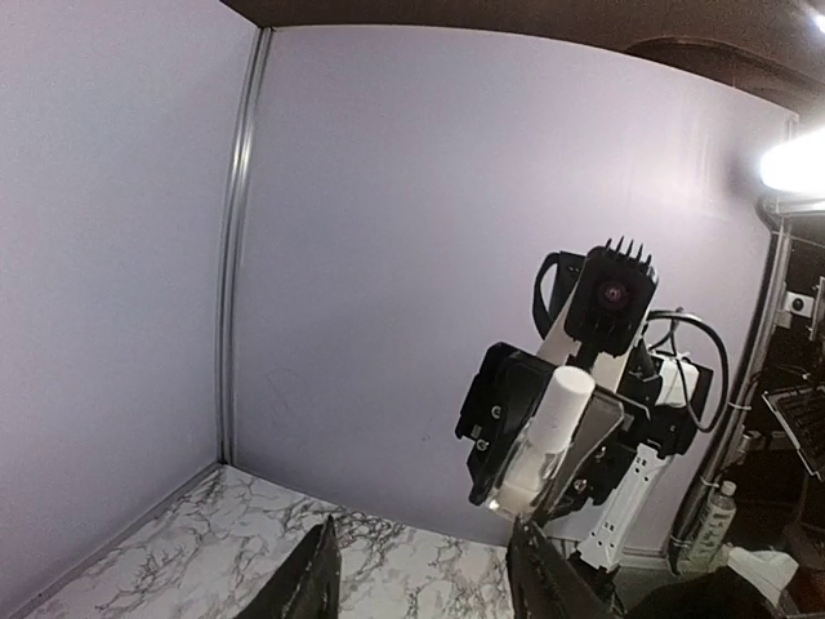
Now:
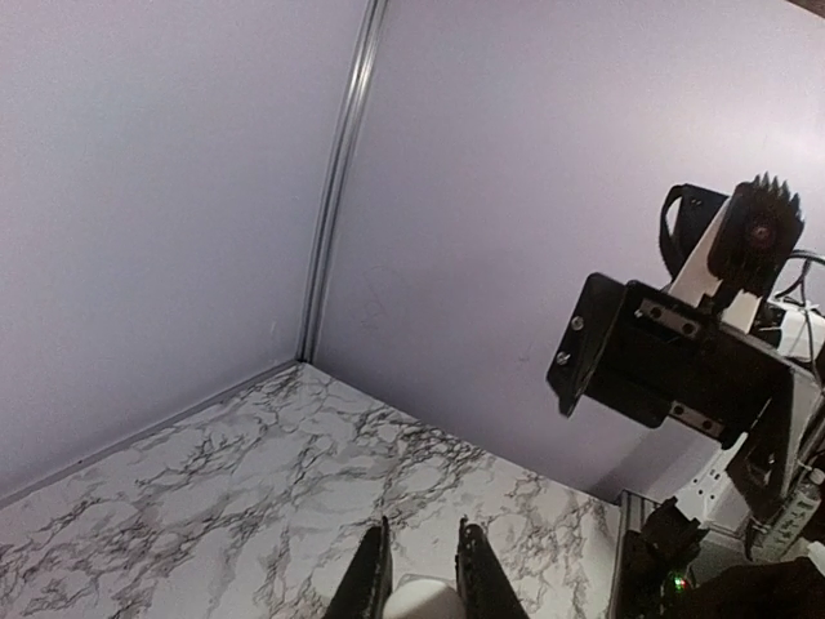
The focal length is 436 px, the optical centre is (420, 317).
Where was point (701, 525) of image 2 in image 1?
[609, 569]
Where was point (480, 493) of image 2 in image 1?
[405, 567]
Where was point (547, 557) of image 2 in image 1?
[476, 615]
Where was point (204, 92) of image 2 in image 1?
[91, 237]
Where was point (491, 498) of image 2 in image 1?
[416, 569]
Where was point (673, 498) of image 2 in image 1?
[577, 551]
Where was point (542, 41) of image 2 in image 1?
[404, 137]
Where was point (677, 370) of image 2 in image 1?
moved
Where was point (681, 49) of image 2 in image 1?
[538, 126]
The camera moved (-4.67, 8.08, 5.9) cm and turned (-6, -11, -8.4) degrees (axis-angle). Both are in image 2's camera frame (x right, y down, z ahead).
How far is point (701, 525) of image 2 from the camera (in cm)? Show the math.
Match in image 1: (609, 569)
Lens distortion: too large to triangulate
Depth ≈ 43.0 cm
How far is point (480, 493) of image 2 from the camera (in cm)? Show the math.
Match in image 1: (405, 567)
Lens distortion: too large to triangulate
Depth ≈ 65.4 cm
